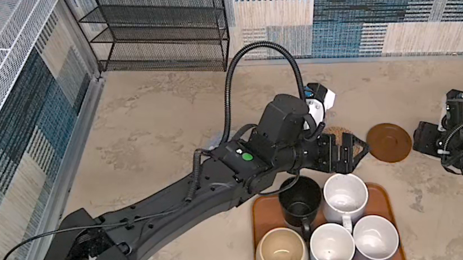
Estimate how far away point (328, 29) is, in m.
1.19
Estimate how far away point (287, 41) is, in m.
1.21
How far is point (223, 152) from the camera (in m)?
0.60
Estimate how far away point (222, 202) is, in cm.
55.9
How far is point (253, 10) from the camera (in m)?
1.14
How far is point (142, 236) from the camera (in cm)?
46.4
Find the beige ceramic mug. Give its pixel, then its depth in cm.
(282, 253), 86.6 cm
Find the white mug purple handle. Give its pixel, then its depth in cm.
(376, 238), 86.6 cm
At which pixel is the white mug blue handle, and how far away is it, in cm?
(332, 245), 83.3 cm
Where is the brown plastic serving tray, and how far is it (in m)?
(309, 241), 0.788 m
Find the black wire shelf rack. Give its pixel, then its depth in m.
(140, 8), 1.115 m
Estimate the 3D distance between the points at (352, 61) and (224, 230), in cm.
61.8
